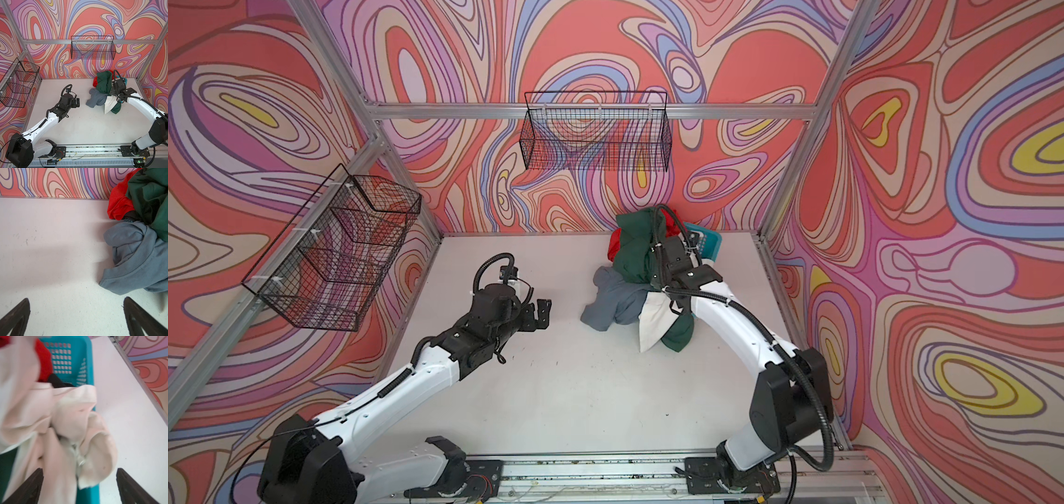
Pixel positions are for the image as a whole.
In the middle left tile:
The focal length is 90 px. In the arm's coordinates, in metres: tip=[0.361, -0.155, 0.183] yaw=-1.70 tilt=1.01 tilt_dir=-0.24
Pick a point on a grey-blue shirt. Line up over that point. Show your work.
Grey-blue shirt: at (143, 260)
Going straight down, the gripper lands at: (63, 308)
Gap right in the image ≈ 0.167 m
Gap up in the image ≈ 0.083 m
Image right, in the arm's axes = (cos(yaw), sin(yaw)) = (cos(-1.70), sin(-1.70)) = (-0.129, -0.992)
Image up, in the arm's axes = (-sin(yaw), cos(yaw)) = (0.992, -0.129)
Move = gap right × image right + gap up × image up = 0.167 × (-0.129, -0.992) + 0.083 × (0.992, -0.129) = (0.061, -0.176) m
New position = tip + move = (0.361, -0.155) + (0.061, -0.176) = (0.422, -0.331) m
Distance to move = √(0.061² + (-0.176)²) = 0.186 m
Lined up before the move (within 0.02 m)? 0.186 ≥ 0.02, so no
